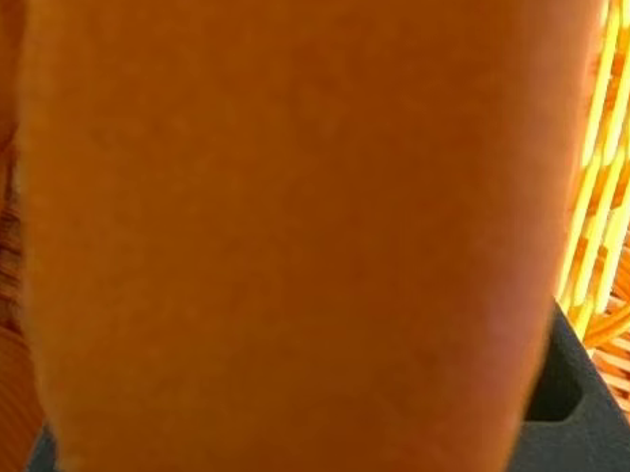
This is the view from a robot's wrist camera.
Operator: Does the point at (261, 457) fall at a range of less than 13cm from the camera?
Robot: Yes
Operator: How far are the point at (121, 152) and the point at (61, 75) from each other (centimeters)? Reply in plain English.
Robot: Measured in 3D, the distance from the point at (121, 152) to the point at (61, 75) is 0.6cm.
Operator: Range to the point at (61, 75) (centimeters)? Reply in plain English.
Robot: The depth at the point at (61, 75) is 4.9cm.
Operator: What's the camera depth reading for the point at (202, 304) (centimeters)? Reply in plain English.
Robot: The distance from the camera to the point at (202, 304) is 5.2cm.
Operator: Please tell me the depth of the point at (452, 220) as seen from the camera. Answer in centimeters. Reply in plain English.
Robot: The camera sees the point at (452, 220) at a depth of 5.0cm.
Operator: Give the 3D distance separating the point at (261, 457) and the point at (496, 177). Answer in centimeters. Reply in plain English.
Robot: The segment joining the point at (261, 457) and the point at (496, 177) has a length of 2.2cm.
